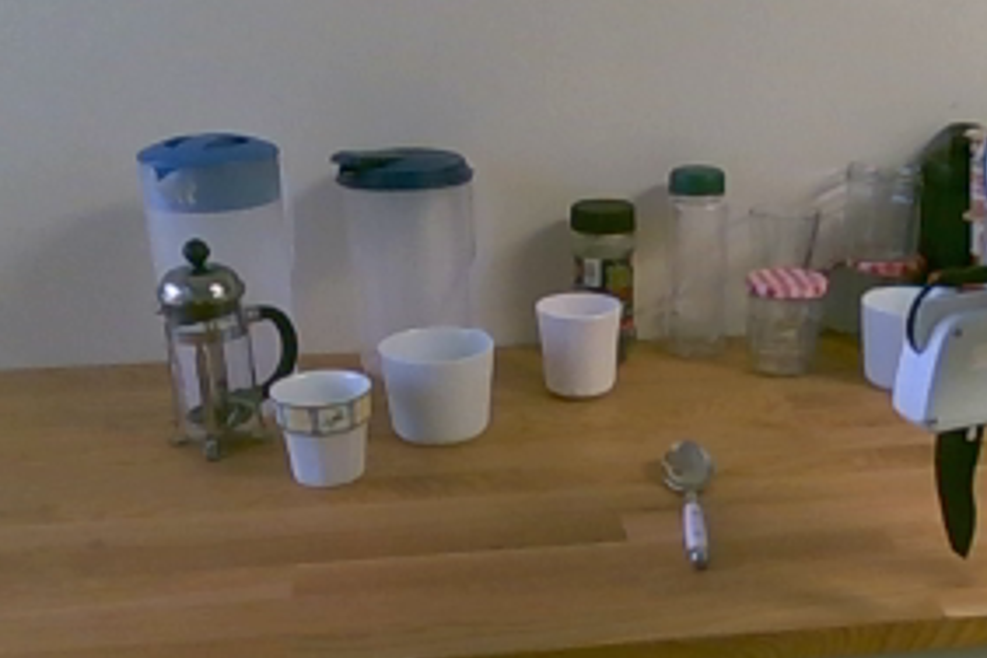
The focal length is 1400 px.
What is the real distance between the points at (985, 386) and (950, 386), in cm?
2.7
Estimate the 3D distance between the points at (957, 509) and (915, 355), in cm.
11.7
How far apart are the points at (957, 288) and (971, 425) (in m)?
0.09
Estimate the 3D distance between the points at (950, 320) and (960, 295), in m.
0.02
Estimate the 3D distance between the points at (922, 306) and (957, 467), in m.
0.11
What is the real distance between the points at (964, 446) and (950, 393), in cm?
4.6
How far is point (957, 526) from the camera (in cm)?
90.7
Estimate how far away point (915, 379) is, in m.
0.84
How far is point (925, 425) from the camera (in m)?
0.85
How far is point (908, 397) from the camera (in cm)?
84.8
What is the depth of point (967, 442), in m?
0.87
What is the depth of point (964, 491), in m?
0.89
